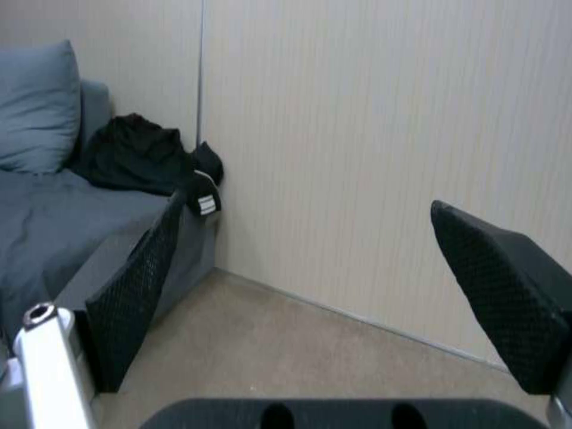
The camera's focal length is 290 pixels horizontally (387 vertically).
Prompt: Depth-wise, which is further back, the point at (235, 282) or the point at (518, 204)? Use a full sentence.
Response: Of the point at (235, 282) and the point at (518, 204), the one with the larger depth is the point at (235, 282).

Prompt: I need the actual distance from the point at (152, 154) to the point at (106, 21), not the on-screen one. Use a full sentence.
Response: From the point at (152, 154) to the point at (106, 21) it is 590 mm.

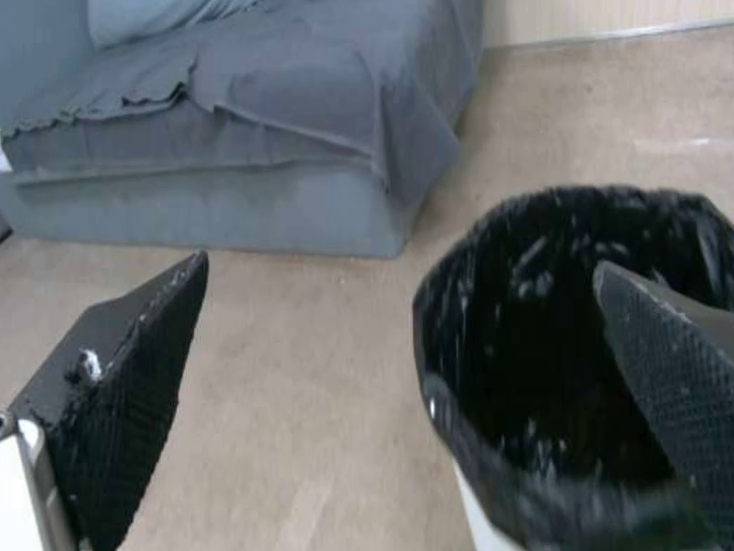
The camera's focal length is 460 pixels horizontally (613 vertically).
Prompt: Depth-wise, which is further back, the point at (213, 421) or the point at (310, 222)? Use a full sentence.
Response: Of the point at (213, 421) and the point at (310, 222), the one with the larger depth is the point at (310, 222).

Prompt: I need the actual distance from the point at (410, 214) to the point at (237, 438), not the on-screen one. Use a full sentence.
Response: From the point at (410, 214) to the point at (237, 438) it is 422 mm.

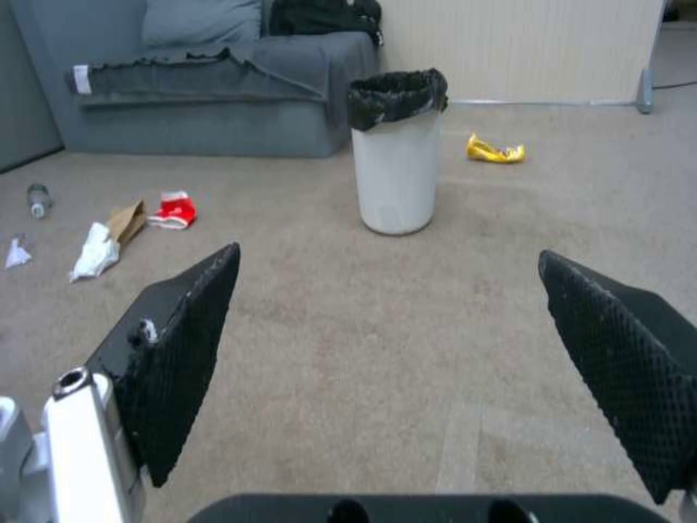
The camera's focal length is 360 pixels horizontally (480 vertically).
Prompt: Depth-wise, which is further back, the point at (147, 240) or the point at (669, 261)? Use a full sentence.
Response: Of the point at (147, 240) and the point at (669, 261), the one with the larger depth is the point at (147, 240).

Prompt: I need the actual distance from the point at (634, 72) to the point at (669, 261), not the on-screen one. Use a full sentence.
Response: From the point at (634, 72) to the point at (669, 261) it is 1184 mm.

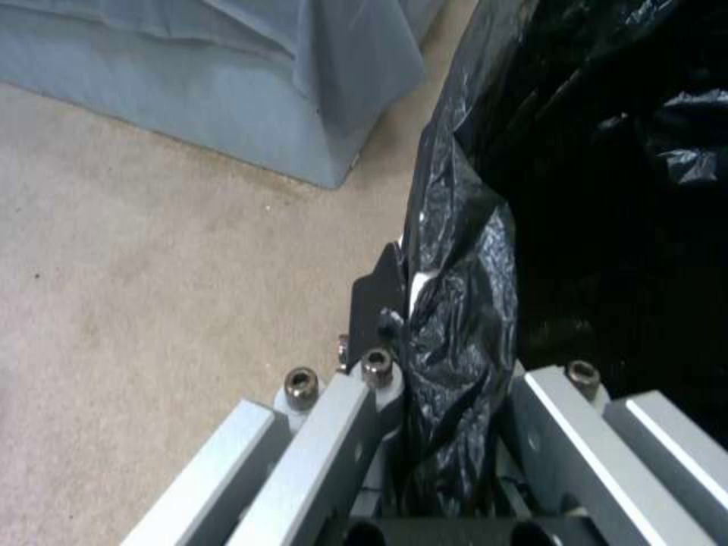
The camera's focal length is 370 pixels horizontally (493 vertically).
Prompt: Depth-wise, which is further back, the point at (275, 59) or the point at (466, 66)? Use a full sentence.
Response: Of the point at (275, 59) and the point at (466, 66), the one with the larger depth is the point at (275, 59).

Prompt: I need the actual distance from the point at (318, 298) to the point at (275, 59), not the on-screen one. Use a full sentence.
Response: From the point at (318, 298) to the point at (275, 59) it is 234 mm.

